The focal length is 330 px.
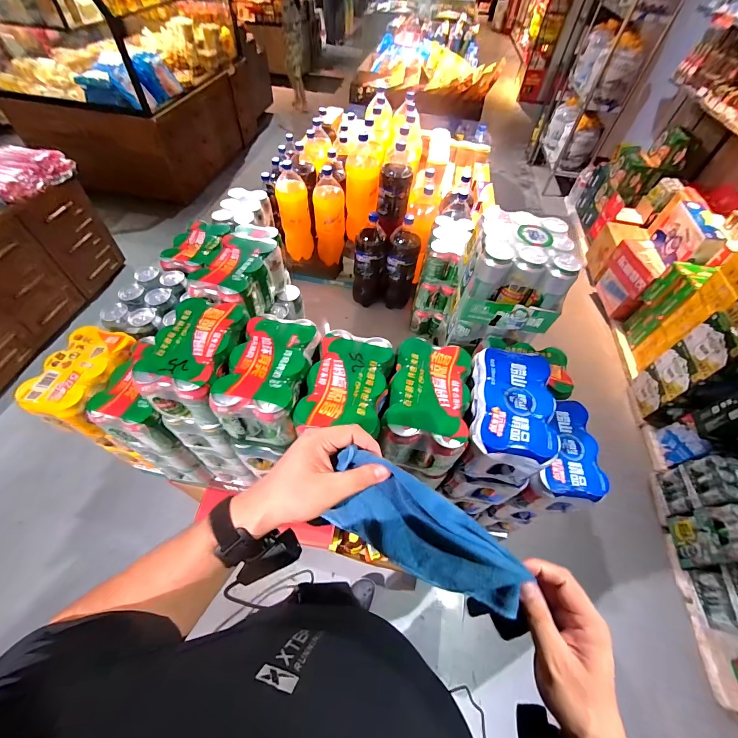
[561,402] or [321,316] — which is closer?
[561,402]

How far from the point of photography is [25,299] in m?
1.964

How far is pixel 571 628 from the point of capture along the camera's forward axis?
1.094ft

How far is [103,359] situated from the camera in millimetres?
674

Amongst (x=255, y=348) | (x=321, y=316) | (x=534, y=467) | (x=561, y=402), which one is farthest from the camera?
(x=321, y=316)

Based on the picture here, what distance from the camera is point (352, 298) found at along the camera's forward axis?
131.9 centimetres

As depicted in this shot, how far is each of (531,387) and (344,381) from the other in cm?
29.9

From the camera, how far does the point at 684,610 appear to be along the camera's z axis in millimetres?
1578

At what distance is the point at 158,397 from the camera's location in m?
0.535

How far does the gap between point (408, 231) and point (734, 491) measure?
6.396ft

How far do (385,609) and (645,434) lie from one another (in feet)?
6.499

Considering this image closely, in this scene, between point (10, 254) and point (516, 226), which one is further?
point (10, 254)

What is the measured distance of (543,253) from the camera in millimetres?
669

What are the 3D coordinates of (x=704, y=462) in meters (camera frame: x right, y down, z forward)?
(1.672, 0.467, 1.657)

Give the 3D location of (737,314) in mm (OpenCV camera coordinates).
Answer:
(1882, -280, 1702)

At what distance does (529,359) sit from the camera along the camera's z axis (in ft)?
1.845

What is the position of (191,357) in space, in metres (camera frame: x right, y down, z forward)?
(-0.286, -0.018, 0.538)

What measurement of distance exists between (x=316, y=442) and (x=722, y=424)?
2.261 meters

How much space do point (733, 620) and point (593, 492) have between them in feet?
5.474

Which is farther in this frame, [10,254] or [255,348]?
[10,254]

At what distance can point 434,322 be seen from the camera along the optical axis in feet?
3.888

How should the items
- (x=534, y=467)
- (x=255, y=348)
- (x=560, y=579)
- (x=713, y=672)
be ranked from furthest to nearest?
1. (x=713, y=672)
2. (x=255, y=348)
3. (x=534, y=467)
4. (x=560, y=579)

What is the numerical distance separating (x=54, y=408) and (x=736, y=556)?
2.409 metres
